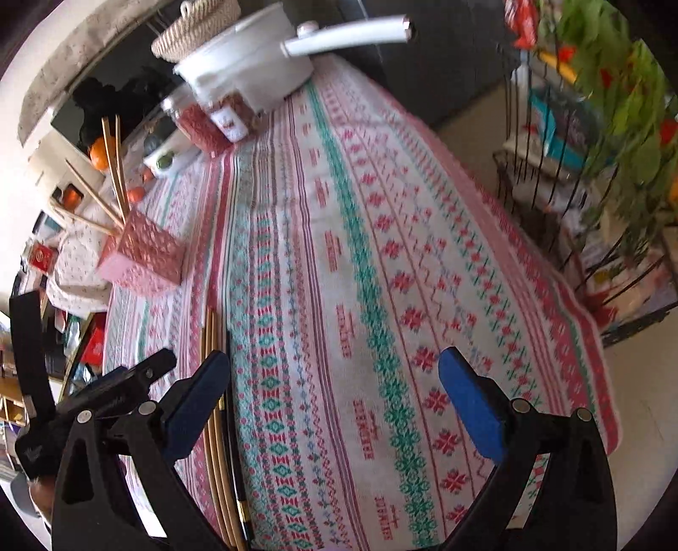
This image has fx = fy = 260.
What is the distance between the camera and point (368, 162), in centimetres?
Approximately 25.0 centimetres
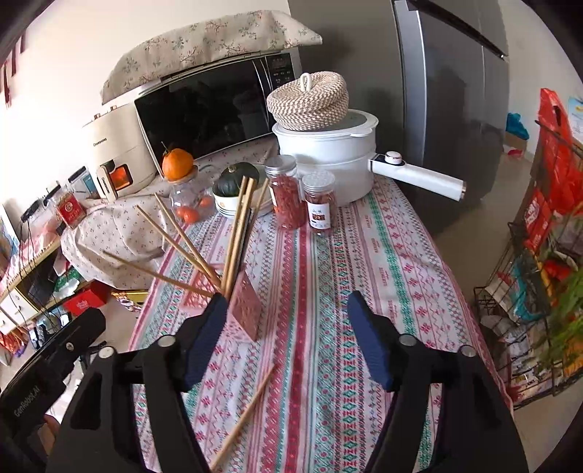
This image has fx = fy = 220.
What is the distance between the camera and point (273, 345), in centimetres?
Approximately 30.0 centimetres
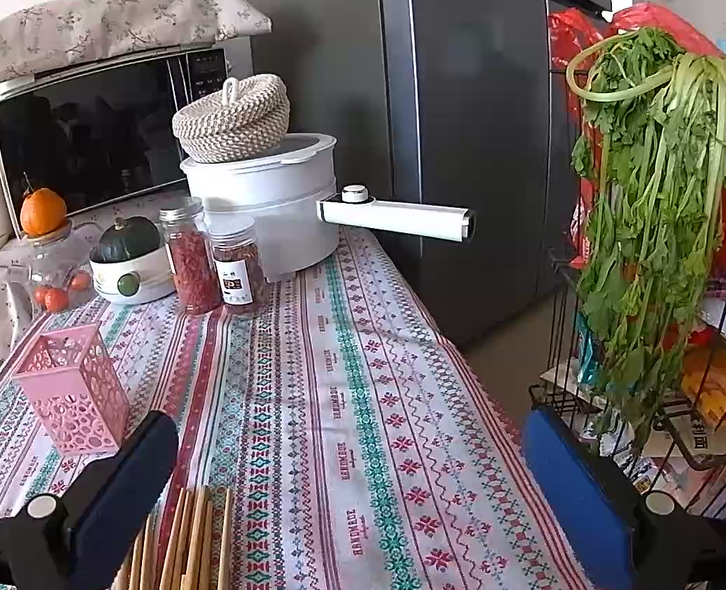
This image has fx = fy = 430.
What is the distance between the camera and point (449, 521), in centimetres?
Approximately 26.4 centimetres
